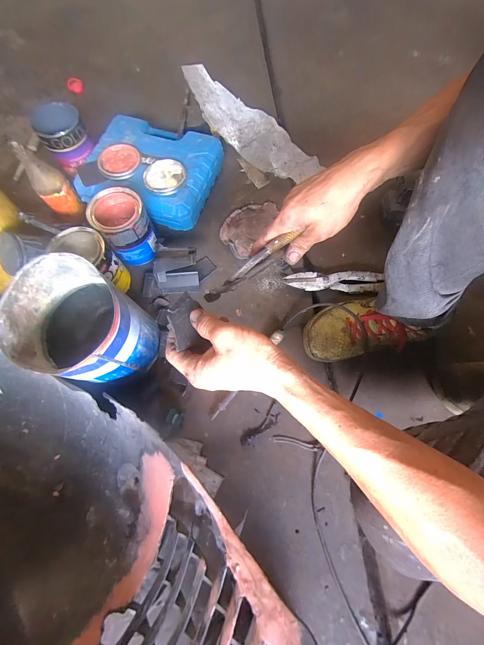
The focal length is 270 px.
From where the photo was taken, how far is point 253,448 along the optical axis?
47.2cm

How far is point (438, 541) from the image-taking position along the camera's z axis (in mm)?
186

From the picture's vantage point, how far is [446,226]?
0.256 m

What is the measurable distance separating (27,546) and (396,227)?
90.9 centimetres

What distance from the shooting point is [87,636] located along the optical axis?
0.332 meters

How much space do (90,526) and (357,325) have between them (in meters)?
0.547

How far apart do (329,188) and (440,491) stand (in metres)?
0.279

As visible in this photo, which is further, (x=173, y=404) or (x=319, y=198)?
(x=173, y=404)

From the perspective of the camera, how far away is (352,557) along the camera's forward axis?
0.418 meters

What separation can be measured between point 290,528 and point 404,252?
1.463 feet

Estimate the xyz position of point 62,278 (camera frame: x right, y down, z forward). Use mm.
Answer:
(-288, -70, 428)

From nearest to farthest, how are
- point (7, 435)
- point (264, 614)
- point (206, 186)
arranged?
point (264, 614) → point (7, 435) → point (206, 186)

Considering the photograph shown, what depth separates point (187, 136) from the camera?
610mm

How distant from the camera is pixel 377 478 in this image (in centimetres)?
20.7

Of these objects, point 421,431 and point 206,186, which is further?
point 206,186

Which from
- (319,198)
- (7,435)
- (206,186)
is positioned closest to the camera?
(319,198)

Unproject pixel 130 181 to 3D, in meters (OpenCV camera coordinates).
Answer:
(-0.241, -0.305, 0.580)

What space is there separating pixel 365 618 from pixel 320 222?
0.562m

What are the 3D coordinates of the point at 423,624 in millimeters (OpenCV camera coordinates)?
(264, 439, 388)

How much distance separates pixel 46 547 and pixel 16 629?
8.7cm

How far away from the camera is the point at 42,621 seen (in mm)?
346

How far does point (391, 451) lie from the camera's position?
0.210 meters

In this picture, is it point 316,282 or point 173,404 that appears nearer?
point 173,404
